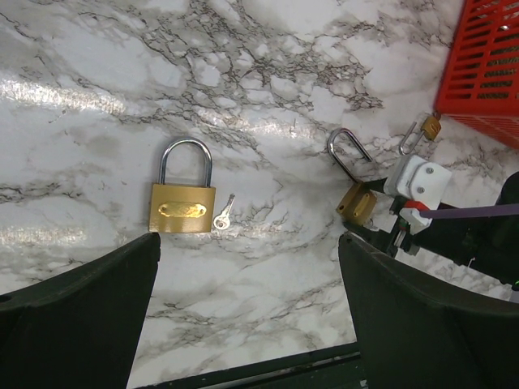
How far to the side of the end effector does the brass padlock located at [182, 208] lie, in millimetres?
left by 75 mm
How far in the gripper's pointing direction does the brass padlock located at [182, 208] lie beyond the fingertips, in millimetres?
121 mm
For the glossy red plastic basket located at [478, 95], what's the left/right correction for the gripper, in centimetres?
right by 30.3 cm
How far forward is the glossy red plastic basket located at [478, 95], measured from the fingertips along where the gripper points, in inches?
11.9 in
